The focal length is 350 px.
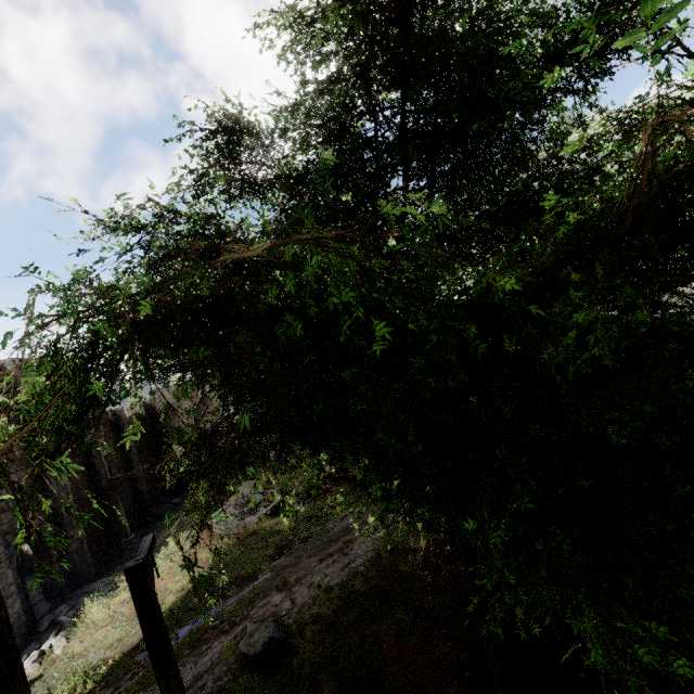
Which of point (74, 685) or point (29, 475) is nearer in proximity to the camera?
point (74, 685)

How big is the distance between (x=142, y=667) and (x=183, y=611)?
2273 mm

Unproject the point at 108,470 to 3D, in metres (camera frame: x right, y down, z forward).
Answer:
(-16.45, 8.51, 23.98)

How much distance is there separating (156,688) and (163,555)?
7671 mm

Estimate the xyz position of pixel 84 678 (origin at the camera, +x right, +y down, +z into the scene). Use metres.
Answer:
(-8.48, 10.68, 11.19)

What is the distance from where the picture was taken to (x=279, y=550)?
15414 millimetres

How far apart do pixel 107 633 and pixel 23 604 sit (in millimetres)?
4668

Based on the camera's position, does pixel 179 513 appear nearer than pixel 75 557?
No

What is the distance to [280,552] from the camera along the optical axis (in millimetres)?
15219

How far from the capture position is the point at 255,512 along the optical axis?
19.5 m

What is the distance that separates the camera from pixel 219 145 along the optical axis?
6.91 metres

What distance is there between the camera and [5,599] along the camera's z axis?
13.5 m

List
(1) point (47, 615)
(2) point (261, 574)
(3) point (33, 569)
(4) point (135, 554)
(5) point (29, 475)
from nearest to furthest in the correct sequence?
(2) point (261, 574) → (1) point (47, 615) → (5) point (29, 475) → (4) point (135, 554) → (3) point (33, 569)

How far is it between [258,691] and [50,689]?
8264 mm

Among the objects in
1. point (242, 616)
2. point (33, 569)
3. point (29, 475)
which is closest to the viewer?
point (242, 616)

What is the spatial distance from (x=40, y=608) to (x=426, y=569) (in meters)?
18.0

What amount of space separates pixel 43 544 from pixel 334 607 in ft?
50.4

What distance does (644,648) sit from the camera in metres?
2.01

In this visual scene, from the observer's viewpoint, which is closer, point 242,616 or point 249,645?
point 249,645

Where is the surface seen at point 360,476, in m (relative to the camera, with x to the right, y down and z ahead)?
(0.13, 1.21, 3.23)

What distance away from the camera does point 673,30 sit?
1032mm

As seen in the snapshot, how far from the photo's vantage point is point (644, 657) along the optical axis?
199 cm

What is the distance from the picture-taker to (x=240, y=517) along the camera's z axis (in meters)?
19.3
